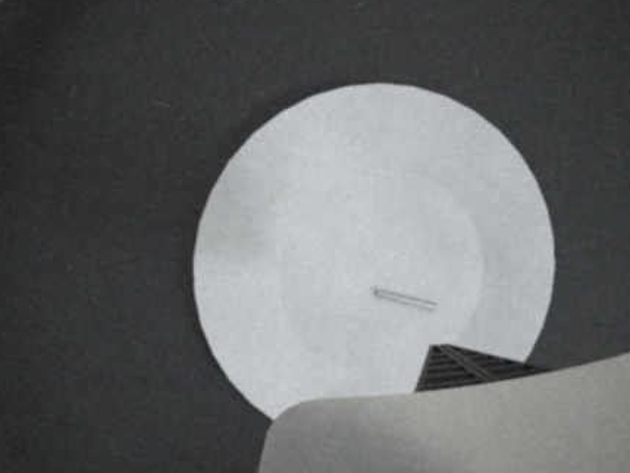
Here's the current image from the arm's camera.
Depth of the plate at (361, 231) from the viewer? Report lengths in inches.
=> 8.5 in.
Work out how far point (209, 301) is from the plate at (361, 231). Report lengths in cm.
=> 10.1 cm.
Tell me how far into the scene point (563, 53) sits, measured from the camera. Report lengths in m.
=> 0.211 m.
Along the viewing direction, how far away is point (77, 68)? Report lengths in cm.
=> 21.0 cm.
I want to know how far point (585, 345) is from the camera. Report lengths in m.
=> 0.226 m.
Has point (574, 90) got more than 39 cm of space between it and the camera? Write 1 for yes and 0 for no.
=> 0
